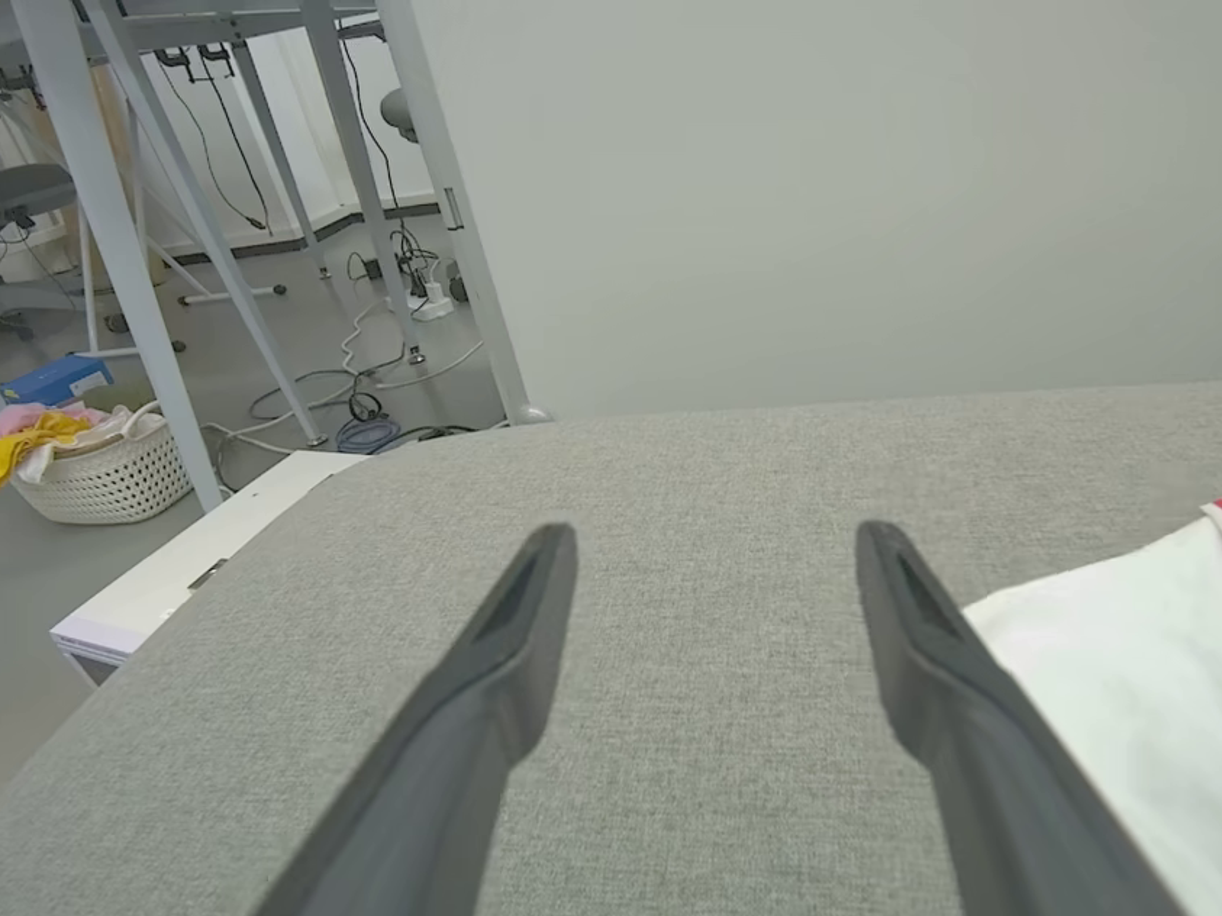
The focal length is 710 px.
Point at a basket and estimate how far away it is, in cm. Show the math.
Position in the image: (109, 483)
Edges: (86, 450), (122, 522)
Size in the image = √((122 - 86)² + (522 - 450)²) = 80 px
True size ≈ 12.4 cm
Depth = focal length · true size / size in the image = 710 · 12.4 / 80 = 110.0 cm
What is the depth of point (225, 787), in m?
0.23
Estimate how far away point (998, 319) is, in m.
0.58
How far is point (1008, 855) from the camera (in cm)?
6.2
